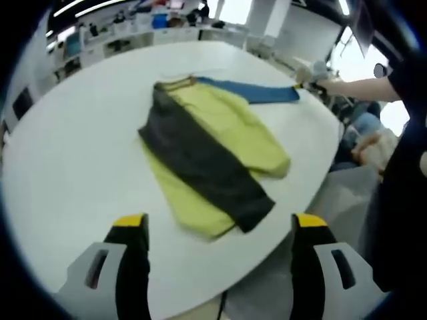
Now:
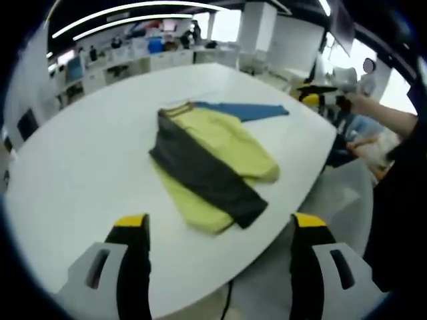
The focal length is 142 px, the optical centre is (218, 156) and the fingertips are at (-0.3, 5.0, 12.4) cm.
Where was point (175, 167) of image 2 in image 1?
[168, 151]
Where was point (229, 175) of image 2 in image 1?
[232, 165]
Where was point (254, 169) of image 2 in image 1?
[262, 160]
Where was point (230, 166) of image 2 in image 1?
[234, 154]
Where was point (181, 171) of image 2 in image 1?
[175, 156]
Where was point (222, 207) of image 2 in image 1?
[222, 205]
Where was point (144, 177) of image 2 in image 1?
[131, 161]
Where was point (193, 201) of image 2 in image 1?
[188, 196]
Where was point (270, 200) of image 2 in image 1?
[277, 199]
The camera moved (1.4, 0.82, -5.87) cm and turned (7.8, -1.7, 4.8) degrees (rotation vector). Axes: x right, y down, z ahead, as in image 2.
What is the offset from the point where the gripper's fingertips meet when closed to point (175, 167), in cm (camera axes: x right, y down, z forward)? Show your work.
Same point in image 1: (168, 151)
Lens distortion: small
Without the rotation = (168, 151) rotated by (-7.8, 1.7, -4.8) degrees = (173, 174)
Parallax in y = 174 - 167 = 7 px, too small to triangulate
Estimated depth ≈ 31.6 cm
Right of the camera ≈ -10.0 cm
Down from the camera ≈ 2.7 cm
From the fingertips = (right, down, depth) - fingertips = (-10.0, 2.7, 31.6) - (-0.3, 5.0, 12.4) = (-9.7, -2.3, 19.2) cm
Would the fingertips close on that exact spot? no
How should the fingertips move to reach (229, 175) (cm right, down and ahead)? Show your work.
Same point in image 1: (232, 165)
Lens distortion: small
Without the rotation = (232, 165) rotated by (-7.8, 1.7, -4.8) degrees = (238, 183)
Parallax in x = 238 - 229 = 9 px, too small to triangulate
Estimated depth ≈ 32.2 cm
Right of the camera = (x - centre x) · depth / focal length = (229 - 218) · 32.2 / 142 = 2.5 cm
Down from the camera = (y - centre y) · depth / focal length = (175 - 156) · 32.2 / 142 = 4.3 cm
From the fingertips = (right, down, depth) - fingertips = (2.5, 4.3, 32.2) - (-0.3, 5.0, 12.4) = (2.8, -0.7, 19.8) cm
Would the fingertips close on that exact spot? no
